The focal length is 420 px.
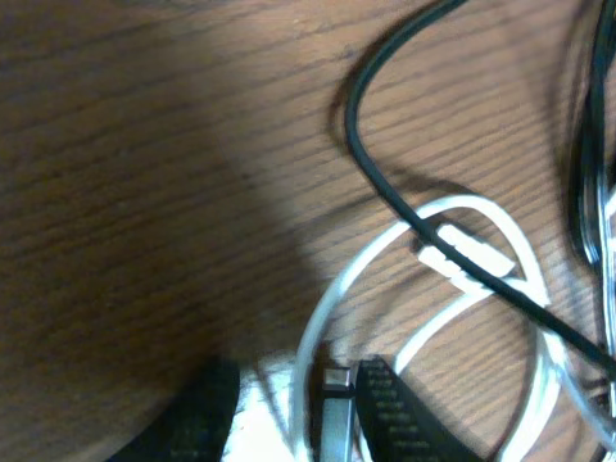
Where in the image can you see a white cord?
(467, 203)

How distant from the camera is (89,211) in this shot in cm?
8.1

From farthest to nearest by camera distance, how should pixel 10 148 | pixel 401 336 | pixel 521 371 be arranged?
pixel 521 371, pixel 401 336, pixel 10 148

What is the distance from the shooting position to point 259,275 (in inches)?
3.85

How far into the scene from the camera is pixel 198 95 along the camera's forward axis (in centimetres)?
8.6

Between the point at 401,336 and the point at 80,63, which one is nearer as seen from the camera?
the point at 80,63

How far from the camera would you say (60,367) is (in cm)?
8.3

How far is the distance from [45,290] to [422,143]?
0.310ft

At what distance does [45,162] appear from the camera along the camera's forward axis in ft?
0.251

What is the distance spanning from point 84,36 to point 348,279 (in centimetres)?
7.8

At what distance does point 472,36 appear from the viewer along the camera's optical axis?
11.3cm

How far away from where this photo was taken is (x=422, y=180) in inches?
4.46

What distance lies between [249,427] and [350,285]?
43mm

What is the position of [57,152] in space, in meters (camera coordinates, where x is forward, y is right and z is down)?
(0.077, -0.048, -0.015)

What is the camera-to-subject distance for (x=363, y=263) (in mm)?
109

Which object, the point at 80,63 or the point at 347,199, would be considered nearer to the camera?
the point at 80,63

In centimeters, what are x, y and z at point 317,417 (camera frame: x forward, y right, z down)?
(11.0, 0.2, 4.9)

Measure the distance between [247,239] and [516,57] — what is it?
94mm
